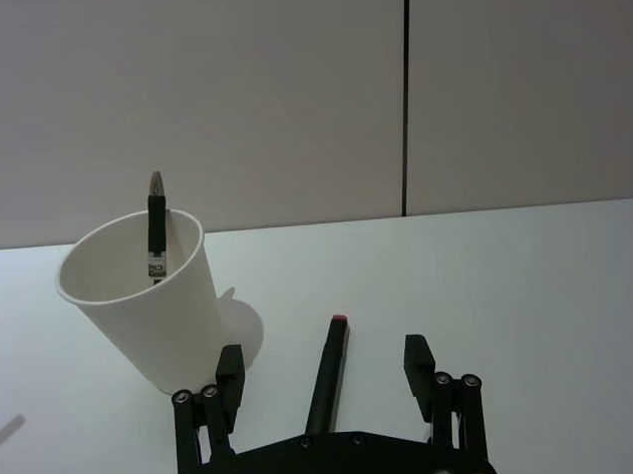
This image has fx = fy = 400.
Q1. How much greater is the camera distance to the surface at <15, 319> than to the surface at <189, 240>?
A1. 0.098 m

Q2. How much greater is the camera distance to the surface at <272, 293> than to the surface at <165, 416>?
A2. 0.083 m

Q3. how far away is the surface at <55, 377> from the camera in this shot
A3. 0.318 m

